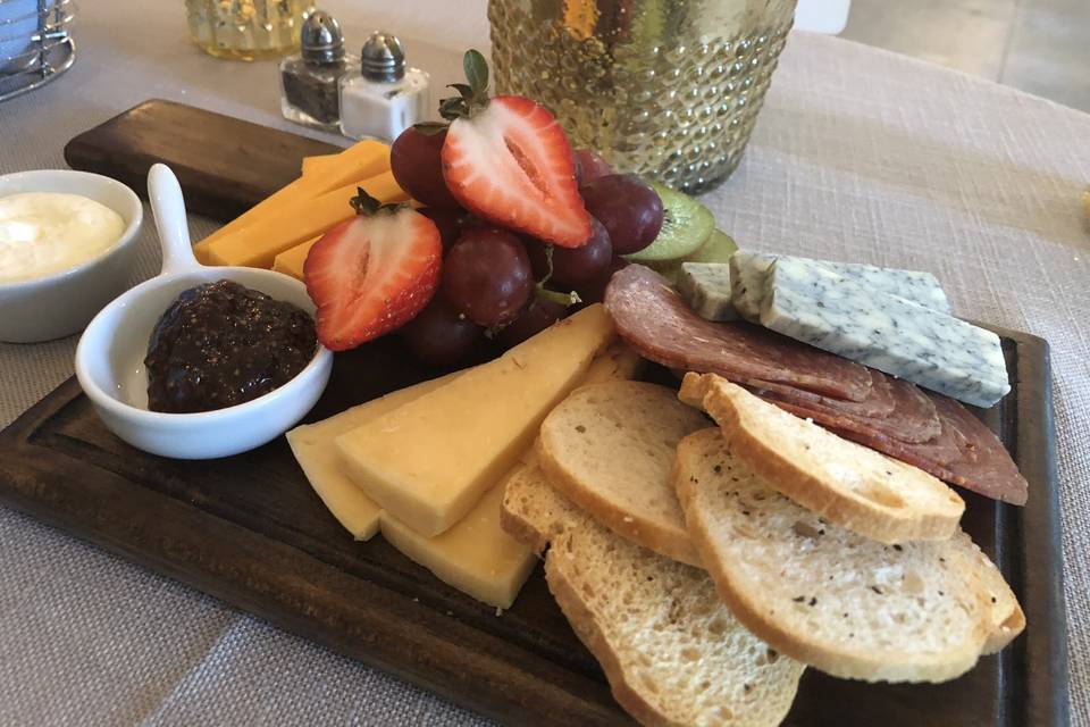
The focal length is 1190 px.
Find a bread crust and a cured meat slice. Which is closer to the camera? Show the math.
Bread crust: at (813, 483), depth ≈ 23.9 cm
Cured meat slice: at (721, 342), depth ≈ 28.2 cm
Compare the depths: 23.9 < 28.2
Closer to the camera: bread crust
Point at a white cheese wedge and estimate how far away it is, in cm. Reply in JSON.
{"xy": [470, 425], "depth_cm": 27.2}
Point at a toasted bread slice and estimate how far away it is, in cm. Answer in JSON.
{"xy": [835, 578], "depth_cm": 24.5}
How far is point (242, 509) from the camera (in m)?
0.270
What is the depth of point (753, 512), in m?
0.251
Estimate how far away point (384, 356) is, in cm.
31.5
